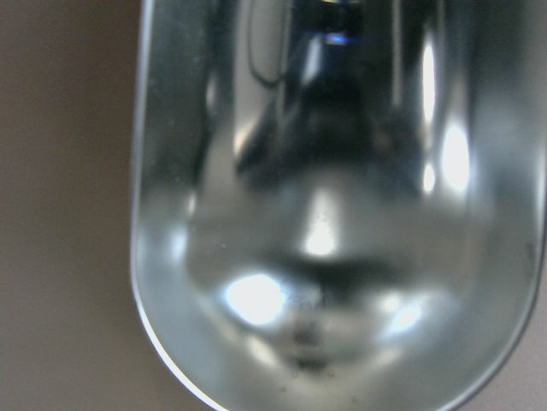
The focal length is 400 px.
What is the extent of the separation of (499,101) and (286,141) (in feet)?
0.224

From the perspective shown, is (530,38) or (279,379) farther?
(279,379)

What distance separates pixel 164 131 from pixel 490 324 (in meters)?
0.132

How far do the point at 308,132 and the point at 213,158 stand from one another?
31mm

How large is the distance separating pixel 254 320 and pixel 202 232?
37 mm

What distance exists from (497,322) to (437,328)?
0.074 ft

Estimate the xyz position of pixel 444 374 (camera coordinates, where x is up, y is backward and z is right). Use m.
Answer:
(-0.062, -0.144, 0.062)

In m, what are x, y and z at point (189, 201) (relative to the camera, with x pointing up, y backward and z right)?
(0.001, -0.132, -0.028)

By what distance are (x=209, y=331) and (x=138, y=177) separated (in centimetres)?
5.9

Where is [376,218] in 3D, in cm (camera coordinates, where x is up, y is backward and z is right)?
(-0.5, -13.3, 3.4)

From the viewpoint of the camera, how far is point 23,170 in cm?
13.6

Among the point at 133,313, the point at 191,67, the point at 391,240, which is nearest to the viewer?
the point at 191,67

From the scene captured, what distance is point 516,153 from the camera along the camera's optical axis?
5.10 inches

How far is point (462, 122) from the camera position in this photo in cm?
12.6

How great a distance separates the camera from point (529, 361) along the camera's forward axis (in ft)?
0.508

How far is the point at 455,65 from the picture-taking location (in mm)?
119

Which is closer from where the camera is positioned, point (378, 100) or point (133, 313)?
point (378, 100)

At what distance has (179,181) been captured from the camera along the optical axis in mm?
129

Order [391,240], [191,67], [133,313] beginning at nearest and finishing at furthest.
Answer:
[191,67], [391,240], [133,313]

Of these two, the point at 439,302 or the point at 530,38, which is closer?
the point at 530,38

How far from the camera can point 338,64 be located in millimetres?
117

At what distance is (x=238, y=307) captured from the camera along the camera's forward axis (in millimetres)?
141

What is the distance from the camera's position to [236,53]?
112 mm
